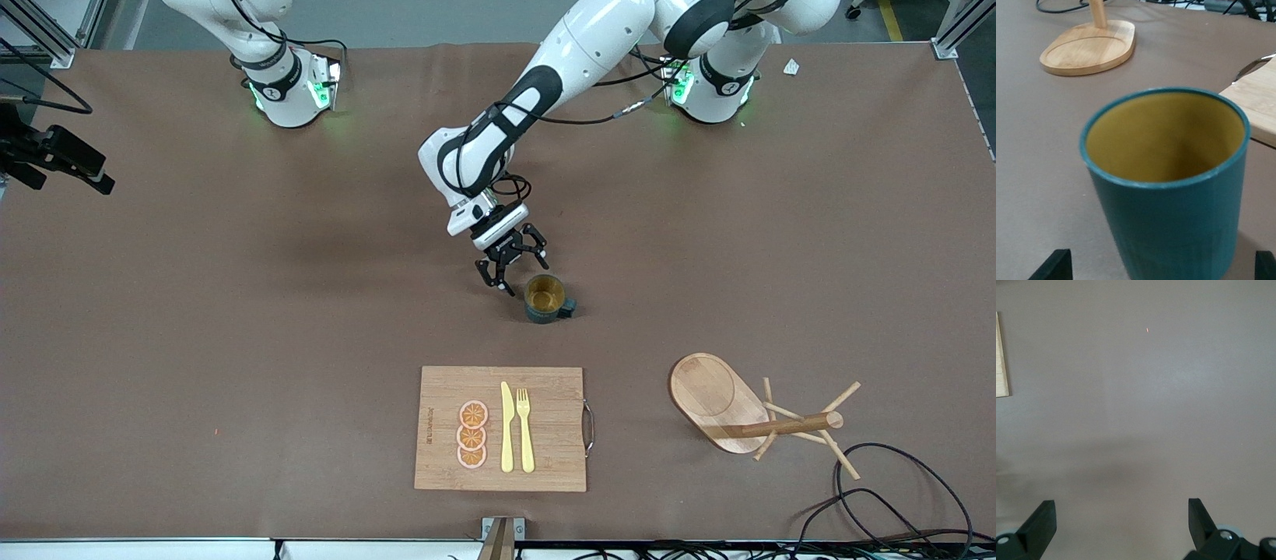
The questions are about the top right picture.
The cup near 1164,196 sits 6 centimetres from the gripper's fingertips.
